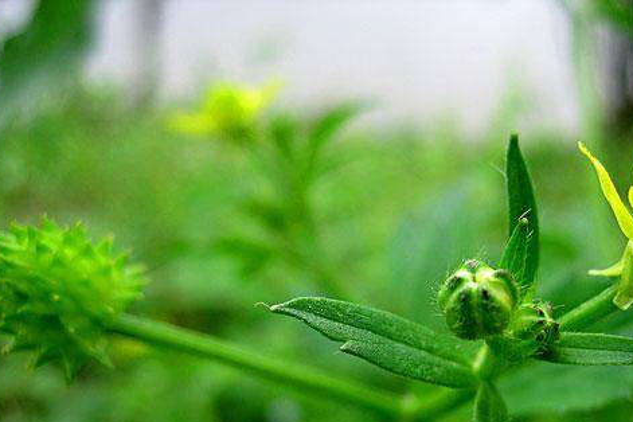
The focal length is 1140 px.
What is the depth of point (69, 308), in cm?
9.4
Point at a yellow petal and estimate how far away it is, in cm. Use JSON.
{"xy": [613, 198], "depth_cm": 7.9}
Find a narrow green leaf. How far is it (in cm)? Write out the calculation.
Position in the image: (386, 340)
Edge pixels: (276, 305), (475, 378)
Apparent span = sqrt((475 - 276)^2 + (378 - 305)^2) = 212 px
Physical span: about 1.5 cm
Depth = focal length * physical span / apparent span = 1140 * 1.5 / 212 = 8.1 cm
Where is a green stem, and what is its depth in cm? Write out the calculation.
Position in the image: (258, 363)
Edge pixels: (116, 320), (398, 409)
Apparent span = sqrt((398 - 116)^2 + (409 - 320)^2) = 296 px
Physical span: about 2.6 cm
Depth = focal length * physical span / apparent span = 1140 * 2.6 / 296 = 10.0 cm
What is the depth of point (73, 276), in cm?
9.5
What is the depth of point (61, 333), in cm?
9.5
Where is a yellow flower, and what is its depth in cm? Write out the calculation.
Position in the image: (227, 110)
Edge pixels: (174, 129), (281, 86)
Apparent span = sqrt((281 - 174)^2 + (129 - 86)^2) = 115 px
Physical span: about 1.5 cm
Depth = focal length * physical span / apparent span = 1140 * 1.5 / 115 = 14.9 cm
